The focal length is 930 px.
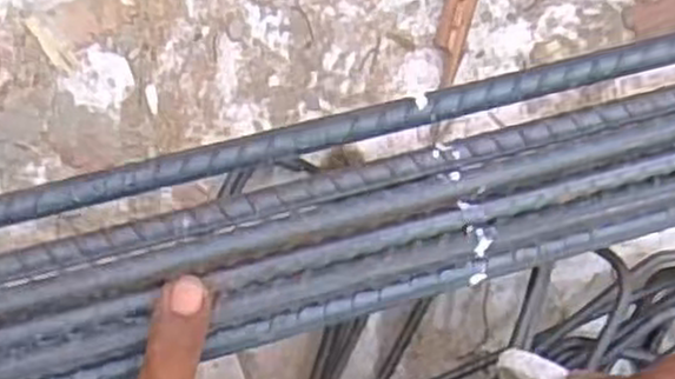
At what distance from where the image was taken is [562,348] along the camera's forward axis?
0.501m

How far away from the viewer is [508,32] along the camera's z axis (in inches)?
21.10

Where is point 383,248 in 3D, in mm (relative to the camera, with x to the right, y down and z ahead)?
(16, 21, 326)

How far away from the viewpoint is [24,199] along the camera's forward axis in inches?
12.31

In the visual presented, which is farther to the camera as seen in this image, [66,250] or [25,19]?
[25,19]

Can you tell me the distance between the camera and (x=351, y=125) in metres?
0.325

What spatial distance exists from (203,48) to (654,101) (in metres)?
0.273

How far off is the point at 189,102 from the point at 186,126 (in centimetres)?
1.3

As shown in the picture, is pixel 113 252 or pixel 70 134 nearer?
pixel 113 252

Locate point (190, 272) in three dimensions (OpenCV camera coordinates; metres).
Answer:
(-0.049, 0.028, 0.312)

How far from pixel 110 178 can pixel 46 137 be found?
0.214 m

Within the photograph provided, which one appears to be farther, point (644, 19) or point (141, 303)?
point (644, 19)

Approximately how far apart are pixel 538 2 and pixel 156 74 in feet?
0.741

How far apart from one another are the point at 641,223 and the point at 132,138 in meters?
0.294

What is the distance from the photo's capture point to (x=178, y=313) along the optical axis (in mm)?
305

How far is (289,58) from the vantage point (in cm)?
52.7

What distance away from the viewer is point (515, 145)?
330 millimetres

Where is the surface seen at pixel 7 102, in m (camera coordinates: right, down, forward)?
(-0.182, -0.048, 0.514)

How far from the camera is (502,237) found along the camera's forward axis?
1.060 ft

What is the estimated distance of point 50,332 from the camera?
0.316 meters

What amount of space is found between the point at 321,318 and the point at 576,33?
29.2 cm
